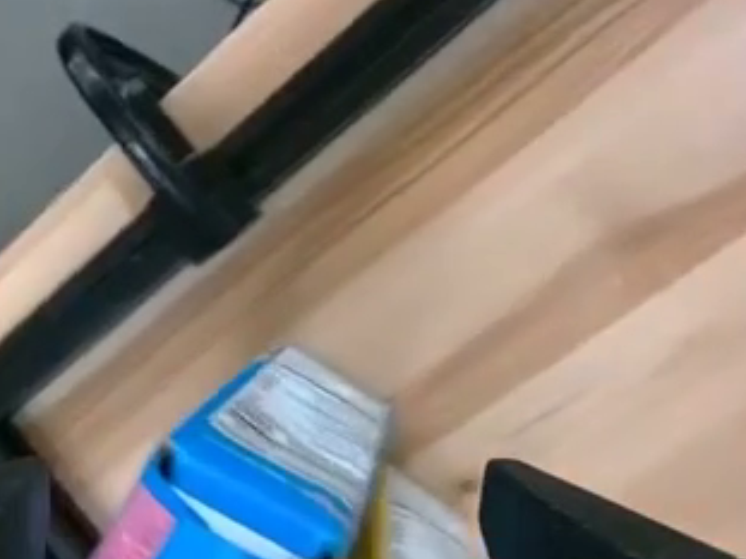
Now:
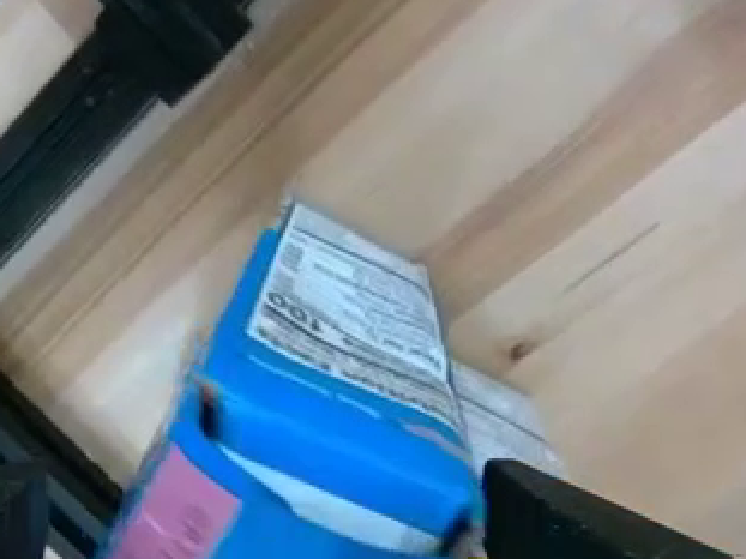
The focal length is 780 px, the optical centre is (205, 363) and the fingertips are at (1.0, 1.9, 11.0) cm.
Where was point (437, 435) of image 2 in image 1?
[327, 500]
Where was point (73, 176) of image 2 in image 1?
[118, 314]
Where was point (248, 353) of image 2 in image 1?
[203, 432]
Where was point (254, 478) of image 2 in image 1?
[189, 506]
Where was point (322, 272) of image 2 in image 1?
[290, 396]
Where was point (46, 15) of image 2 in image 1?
[114, 193]
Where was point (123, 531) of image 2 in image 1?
[101, 549]
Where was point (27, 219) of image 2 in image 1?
[79, 343]
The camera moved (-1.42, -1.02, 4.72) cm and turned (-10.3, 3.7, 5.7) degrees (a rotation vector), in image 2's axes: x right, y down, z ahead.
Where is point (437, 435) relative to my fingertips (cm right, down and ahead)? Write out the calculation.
Same point in image 1: (327, 500)
Lens distortion: small
With the camera's turn undone = (327, 500) rotated by (10.3, -3.7, -5.7) degrees = (280, 348)
Disparity in x = 280 - 437 = -157 px
Pixels from centre = 280 - 205 = 75 px
Depth = (focal length * move right - pixels from centre * move ahead) / disparity = (780 * (-1.42) - 75 * 4.72) / (-157) = (-1107.6 - 354) / (-157) = -1461.6 / (-157) = 9.3 cm
Right of the camera = (x - centre x) * depth / focal length = (437 - 205) * 9.3 / 780 = 2.8 cm
Down from the camera = (y - centre y) * depth / focal length = (435 - 363) * 9.3 / 780 = 0.9 cm
Offset = (right, down, depth) - fingertips = (2.8, 0.9, 9.3) - (1.0, 1.9, 11.0) = (1.8, -1.0, -1.7) cm
Is that point where the fingertips would close? maybe
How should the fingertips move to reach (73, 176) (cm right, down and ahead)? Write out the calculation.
Same point in image 1: (118, 314)
Lens distortion: small
With the camera's turn undone = (118, 314) rotated by (10.3, -3.7, -5.7) degrees = (52, 181)
Disparity in x = 52 - 73 = -21 px
Pixels from centre = 52 - 205 = -153 px
Depth = (focal length * move right - pixels from centre * move ahead) / disparity = (780 * (-1.42) - (-153) * 4.72) / (-21) = (-1107.6 - (-722.16)) / (-21) = -385.44 / (-21) = 18.4 cm
Right of the camera = (x - centre x) * depth / focal length = (73 - 205) * 18.4 / 780 = -3.1 cm
Down from the camera = (y - centre y) * depth / focal length = (176 - 363) * 18.4 / 780 = -4.4 cm
Offset = (right, down, depth) - fingertips = (-3.1, -4.4, 18.4) - (1.0, 1.9, 11.0) = (-4.1, -6.3, 7.4) cm
Is that point where the fingertips would close? no
